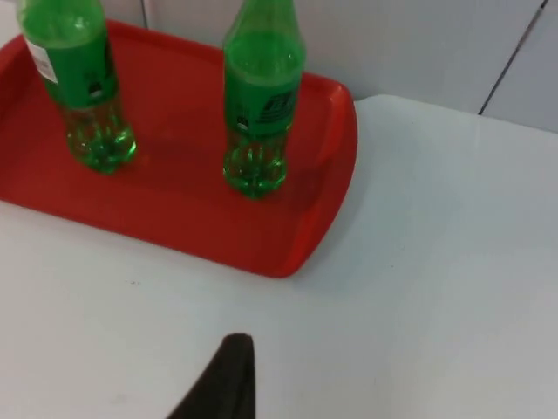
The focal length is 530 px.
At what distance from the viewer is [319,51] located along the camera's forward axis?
593 mm

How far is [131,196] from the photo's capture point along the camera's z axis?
0.52 metres

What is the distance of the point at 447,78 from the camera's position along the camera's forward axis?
1.933 ft

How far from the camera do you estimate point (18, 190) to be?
0.51m

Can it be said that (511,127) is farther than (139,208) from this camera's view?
Yes

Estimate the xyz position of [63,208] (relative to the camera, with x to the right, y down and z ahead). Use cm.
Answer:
(-20.1, -1.5, 50.1)

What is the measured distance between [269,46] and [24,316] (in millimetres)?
299

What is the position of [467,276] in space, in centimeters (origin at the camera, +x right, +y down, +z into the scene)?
(18.2, 5.0, 51.4)

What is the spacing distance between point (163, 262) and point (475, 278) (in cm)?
29.6

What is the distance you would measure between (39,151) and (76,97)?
13.2cm

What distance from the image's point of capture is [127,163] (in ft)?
1.76

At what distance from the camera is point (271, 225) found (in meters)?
0.52

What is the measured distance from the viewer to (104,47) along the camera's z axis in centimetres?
41.0

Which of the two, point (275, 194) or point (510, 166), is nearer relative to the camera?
point (275, 194)

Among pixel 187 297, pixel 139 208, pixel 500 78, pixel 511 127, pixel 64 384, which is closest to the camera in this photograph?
pixel 64 384

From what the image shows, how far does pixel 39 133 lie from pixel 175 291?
22.4cm

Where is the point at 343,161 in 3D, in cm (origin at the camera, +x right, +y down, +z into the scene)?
(6.9, -6.6, 55.2)

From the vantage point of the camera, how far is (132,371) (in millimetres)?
436

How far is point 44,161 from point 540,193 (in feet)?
1.69

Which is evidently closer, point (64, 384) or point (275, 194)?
point (64, 384)

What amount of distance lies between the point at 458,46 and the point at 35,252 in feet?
1.50

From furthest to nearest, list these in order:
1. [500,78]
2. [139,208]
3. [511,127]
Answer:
[511,127]
[500,78]
[139,208]

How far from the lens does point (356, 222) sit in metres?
0.54
